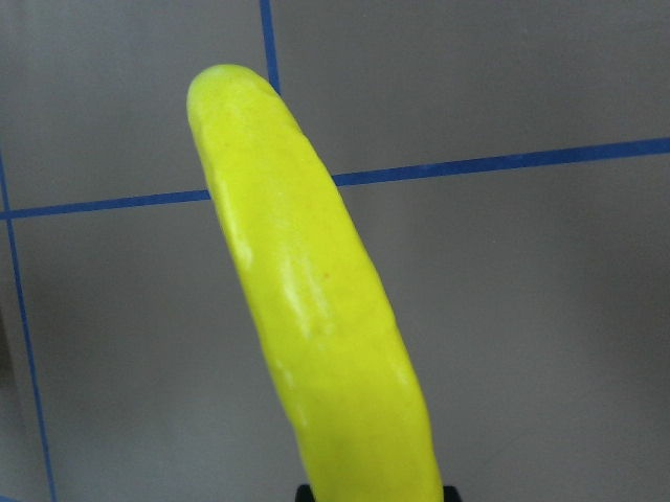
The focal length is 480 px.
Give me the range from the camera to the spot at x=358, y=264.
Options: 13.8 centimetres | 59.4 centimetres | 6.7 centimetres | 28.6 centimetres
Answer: 13.8 centimetres
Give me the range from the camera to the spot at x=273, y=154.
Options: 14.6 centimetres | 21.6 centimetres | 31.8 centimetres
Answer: 14.6 centimetres
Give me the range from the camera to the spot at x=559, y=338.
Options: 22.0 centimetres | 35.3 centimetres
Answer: 35.3 centimetres
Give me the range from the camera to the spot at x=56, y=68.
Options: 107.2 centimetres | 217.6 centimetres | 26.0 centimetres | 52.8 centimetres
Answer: 52.8 centimetres
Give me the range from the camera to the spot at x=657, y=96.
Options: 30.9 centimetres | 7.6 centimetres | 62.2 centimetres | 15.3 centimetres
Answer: 30.9 centimetres
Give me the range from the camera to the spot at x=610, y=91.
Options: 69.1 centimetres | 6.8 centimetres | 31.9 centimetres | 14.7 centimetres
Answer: 31.9 centimetres
